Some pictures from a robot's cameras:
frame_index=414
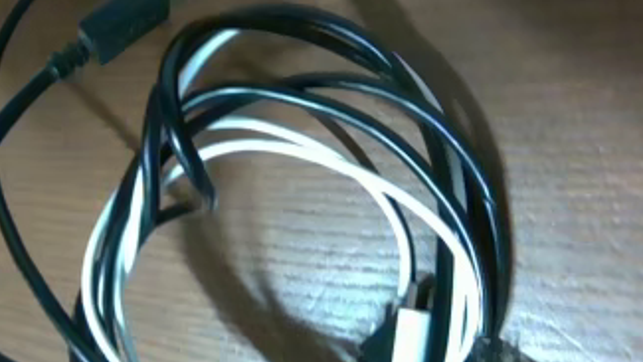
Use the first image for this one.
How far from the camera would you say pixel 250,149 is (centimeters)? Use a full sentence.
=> From the lens, pixel 250,149 is about 19.7 cm away.
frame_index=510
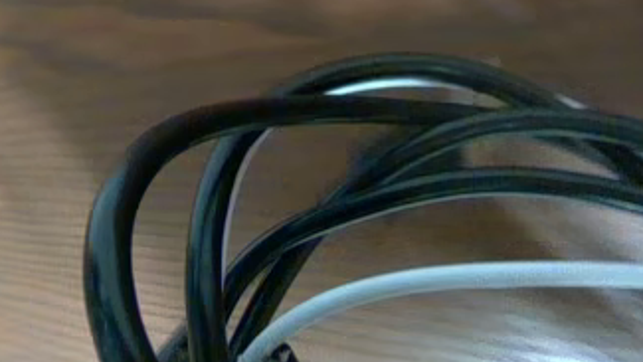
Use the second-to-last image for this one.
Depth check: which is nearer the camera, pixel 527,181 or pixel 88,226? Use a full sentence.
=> Between pixel 527,181 and pixel 88,226, the one more in the foreground is pixel 527,181.
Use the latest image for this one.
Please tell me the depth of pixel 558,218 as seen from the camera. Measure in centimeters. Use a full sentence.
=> Pixel 558,218 is at a depth of 13.9 cm.
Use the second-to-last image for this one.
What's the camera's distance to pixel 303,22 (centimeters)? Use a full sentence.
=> The range from the camera to pixel 303,22 is 18.4 cm.
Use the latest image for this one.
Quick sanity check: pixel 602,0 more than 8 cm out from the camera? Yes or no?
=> Yes.
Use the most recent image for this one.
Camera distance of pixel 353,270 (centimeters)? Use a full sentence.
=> Looking through the camera, pixel 353,270 is about 16.1 cm away.
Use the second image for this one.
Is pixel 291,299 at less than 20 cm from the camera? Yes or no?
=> Yes.
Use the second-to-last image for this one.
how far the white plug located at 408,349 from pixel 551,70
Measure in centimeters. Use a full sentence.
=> The distance separating the white plug located at 408,349 and pixel 551,70 is roughly 7.9 cm.
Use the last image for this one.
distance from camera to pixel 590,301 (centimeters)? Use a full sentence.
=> The distance between the lens and pixel 590,301 is 13.8 cm.
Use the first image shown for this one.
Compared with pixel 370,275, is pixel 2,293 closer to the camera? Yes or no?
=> No.
